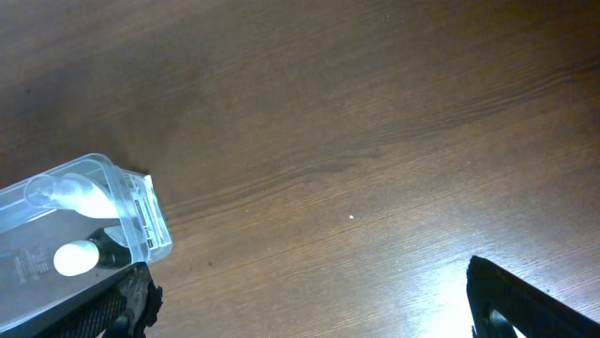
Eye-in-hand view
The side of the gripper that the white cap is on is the left.
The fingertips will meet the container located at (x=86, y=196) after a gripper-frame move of 220 mm left, 86 mm down and 199 mm forward.
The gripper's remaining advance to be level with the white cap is 153 mm.
